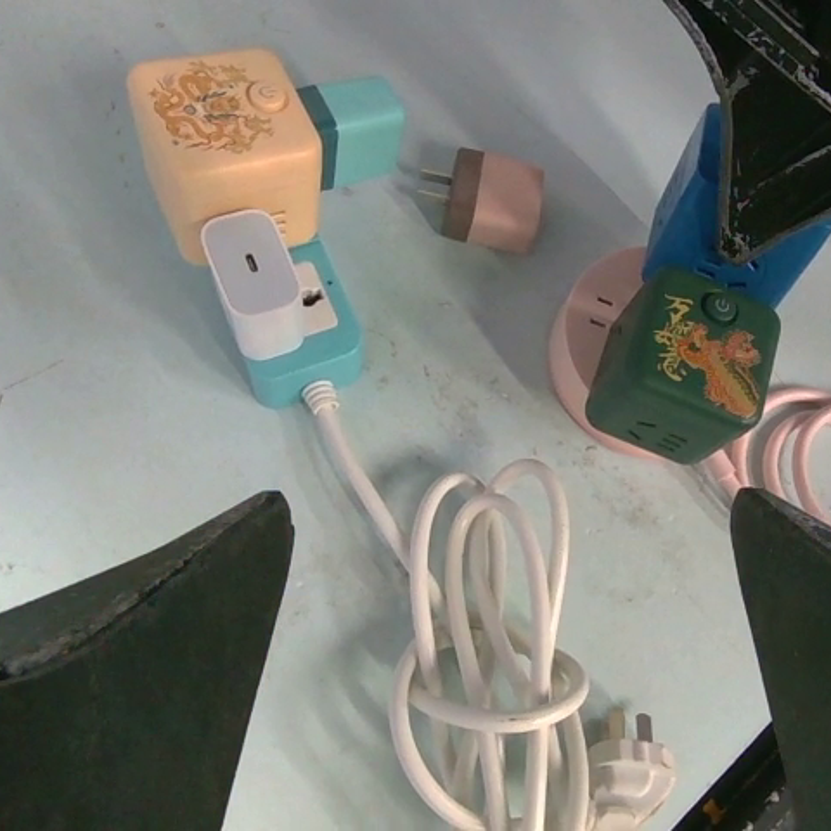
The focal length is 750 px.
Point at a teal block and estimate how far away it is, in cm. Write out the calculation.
Position in the image: (357, 111)
Opposite edges: (346, 82), (370, 179)
Apparent span = sqrt((370 - 346)**2 + (179 - 82)**2) = 100 px
Physical span ~ 4.2 cm
Distance from the camera = focal length * physical span / apparent span = 750 * 4.2 / 100 = 31.5 cm
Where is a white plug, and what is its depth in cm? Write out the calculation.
Position in the image: (250, 258)
Opposite edges: (232, 213), (283, 353)
Apparent span = sqrt((283 - 232)**2 + (353 - 213)**2) = 149 px
Physical span ~ 5.5 cm
Distance from the camera = focal length * physical span / apparent span = 750 * 5.5 / 149 = 27.7 cm
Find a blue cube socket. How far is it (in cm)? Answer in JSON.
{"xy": [682, 225], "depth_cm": 30.1}
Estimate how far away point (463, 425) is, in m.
0.344
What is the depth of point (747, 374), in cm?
28.2
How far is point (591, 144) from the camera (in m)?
0.418
